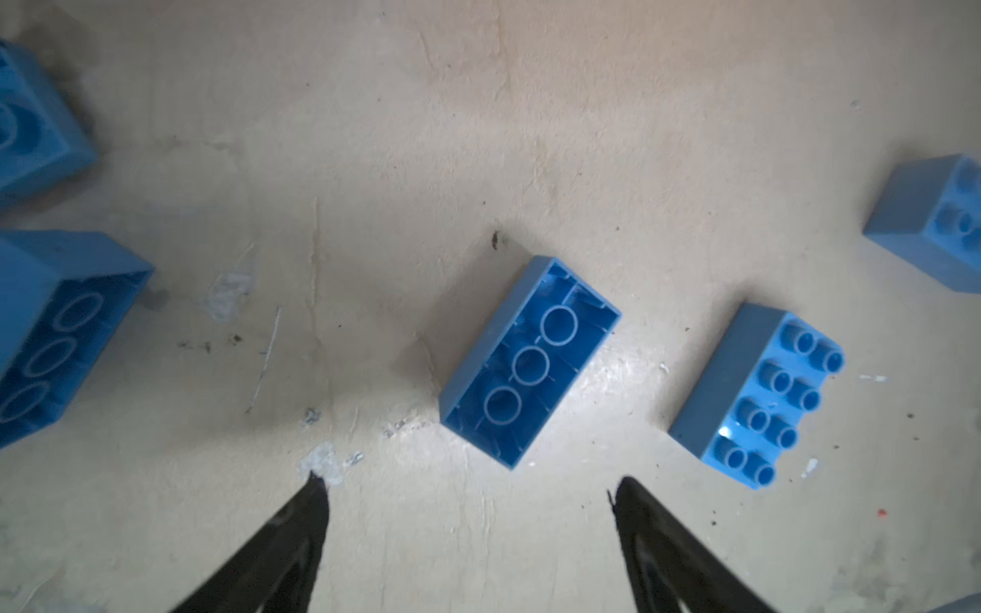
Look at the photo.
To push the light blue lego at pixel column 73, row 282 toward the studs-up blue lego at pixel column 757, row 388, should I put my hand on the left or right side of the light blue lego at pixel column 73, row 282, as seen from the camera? Left.
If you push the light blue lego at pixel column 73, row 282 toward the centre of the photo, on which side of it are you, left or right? Left.
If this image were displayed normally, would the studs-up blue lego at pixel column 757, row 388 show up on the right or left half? Right.
